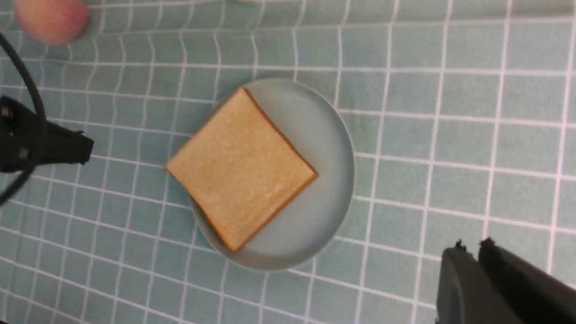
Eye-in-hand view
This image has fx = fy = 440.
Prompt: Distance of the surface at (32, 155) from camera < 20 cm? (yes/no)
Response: No.

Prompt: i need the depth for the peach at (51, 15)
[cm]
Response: Approx. 54.9 cm.

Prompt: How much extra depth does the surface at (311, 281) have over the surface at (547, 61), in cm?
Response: Approx. 6.2 cm.

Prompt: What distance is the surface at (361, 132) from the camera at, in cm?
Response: Approx. 41.5 cm.

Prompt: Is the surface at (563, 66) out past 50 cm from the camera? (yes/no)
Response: No.

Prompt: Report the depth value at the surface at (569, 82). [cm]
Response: Approx. 34.5 cm.

